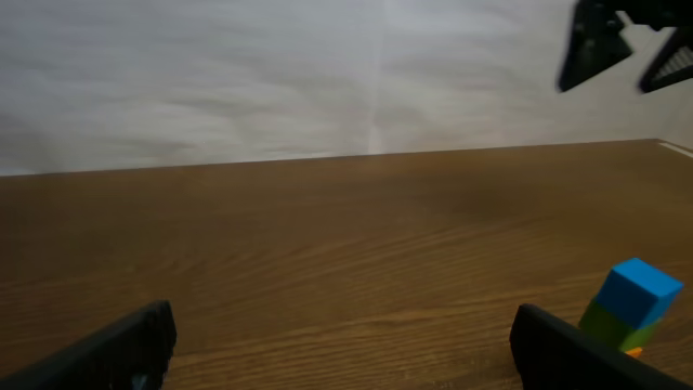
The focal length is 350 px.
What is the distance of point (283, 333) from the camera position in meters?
0.310

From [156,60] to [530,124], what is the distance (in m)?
0.733

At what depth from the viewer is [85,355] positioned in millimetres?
68

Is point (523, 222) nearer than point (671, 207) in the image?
Yes

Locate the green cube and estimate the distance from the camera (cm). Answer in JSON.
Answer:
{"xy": [609, 323], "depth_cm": 22.9}

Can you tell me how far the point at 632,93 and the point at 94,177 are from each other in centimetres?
110.7

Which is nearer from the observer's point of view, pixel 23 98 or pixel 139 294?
pixel 139 294

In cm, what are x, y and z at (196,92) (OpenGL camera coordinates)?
(-22.5, 16.4, -55.5)

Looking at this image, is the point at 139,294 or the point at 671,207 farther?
the point at 671,207

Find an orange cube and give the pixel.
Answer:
[632, 352]

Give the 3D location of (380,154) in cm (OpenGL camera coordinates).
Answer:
(8.4, 8.2, -69.9)

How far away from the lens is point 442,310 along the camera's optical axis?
1.130 feet

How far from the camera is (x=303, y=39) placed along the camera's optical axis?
558mm

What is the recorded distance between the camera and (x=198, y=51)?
0.526 m

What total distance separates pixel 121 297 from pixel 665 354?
0.502 metres

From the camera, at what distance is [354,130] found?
2.171 feet

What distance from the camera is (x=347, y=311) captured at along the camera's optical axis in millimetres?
337

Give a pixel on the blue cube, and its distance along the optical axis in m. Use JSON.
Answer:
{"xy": [638, 293], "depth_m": 0.206}

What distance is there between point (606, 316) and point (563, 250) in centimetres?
24.3

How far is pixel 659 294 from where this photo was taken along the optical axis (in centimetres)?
20.1
